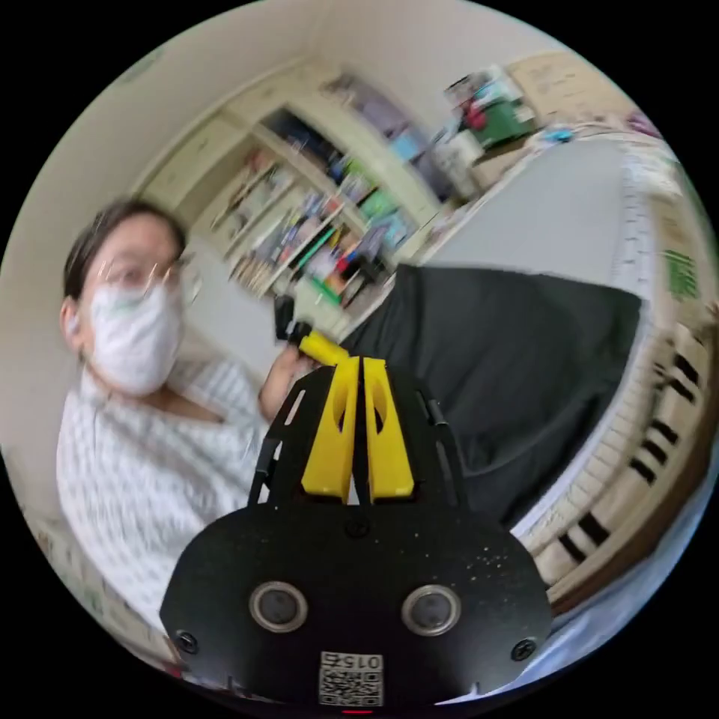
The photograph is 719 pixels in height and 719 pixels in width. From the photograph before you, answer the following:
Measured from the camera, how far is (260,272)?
1741mm

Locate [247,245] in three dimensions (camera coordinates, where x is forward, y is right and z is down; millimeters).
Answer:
(1991, -1245, -1357)

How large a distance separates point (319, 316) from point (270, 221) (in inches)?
50.75

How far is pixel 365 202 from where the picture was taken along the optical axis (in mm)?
1721

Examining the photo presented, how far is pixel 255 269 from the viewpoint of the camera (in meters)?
1.715

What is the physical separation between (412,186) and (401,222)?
42.1cm

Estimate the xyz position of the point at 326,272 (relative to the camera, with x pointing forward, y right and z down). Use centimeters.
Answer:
(210.5, -33.2, -97.4)

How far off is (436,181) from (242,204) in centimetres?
220.4

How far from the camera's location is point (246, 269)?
1.686 m

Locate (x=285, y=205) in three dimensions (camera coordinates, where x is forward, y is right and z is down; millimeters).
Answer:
(1921, -812, -1801)

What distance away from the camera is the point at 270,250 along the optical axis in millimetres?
1897

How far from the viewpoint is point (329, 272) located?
2.117 m

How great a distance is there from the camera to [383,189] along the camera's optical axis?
1648 millimetres

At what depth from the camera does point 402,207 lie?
175.8 cm

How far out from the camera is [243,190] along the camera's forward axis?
1.618 meters
